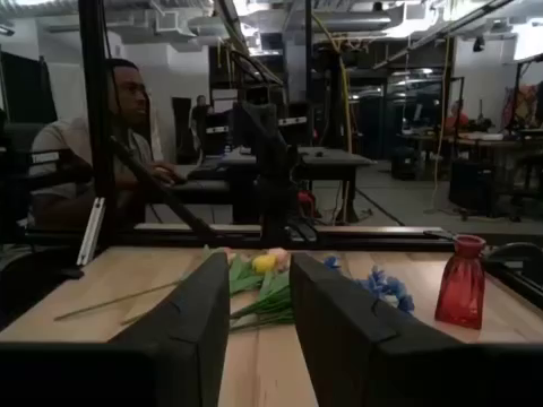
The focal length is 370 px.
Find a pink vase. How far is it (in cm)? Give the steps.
Location: (458, 310)
Edge pixels: (457, 323), (472, 235)
Span in the image = √((472 - 457)² + (323 - 235)²) = 89 px
Actual span ≈ 11.5 cm
Depth = focal length × actual span / span in the image = 370 × 11.5 / 89 = 47.8 cm
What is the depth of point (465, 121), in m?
4.781
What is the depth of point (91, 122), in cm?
74.4
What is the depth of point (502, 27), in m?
4.545
